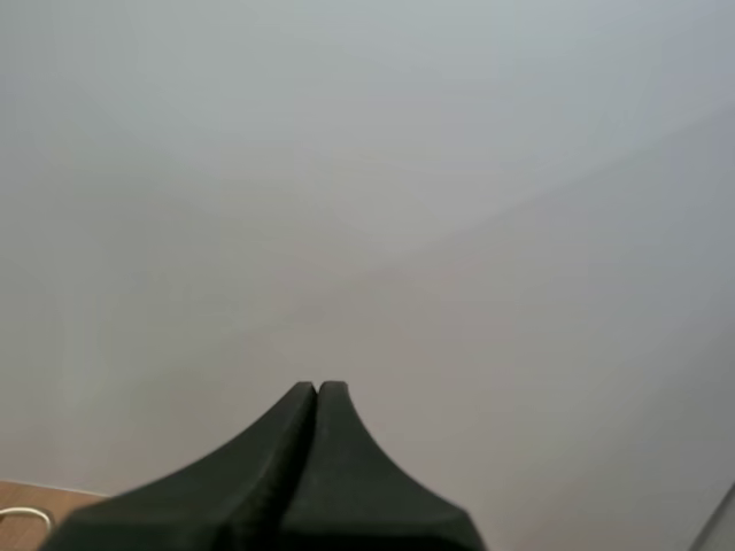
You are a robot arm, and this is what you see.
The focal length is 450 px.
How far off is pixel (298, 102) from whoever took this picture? about 321 mm
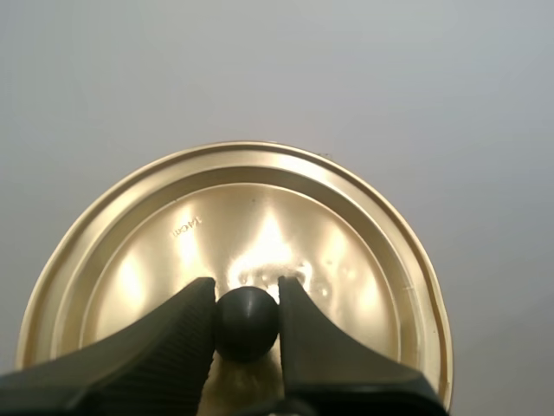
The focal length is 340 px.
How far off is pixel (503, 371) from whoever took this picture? about 440 mm
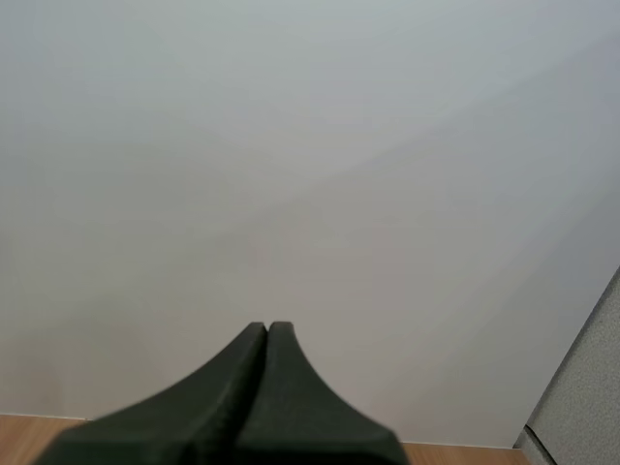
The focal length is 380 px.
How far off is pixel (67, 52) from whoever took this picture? about 306 mm
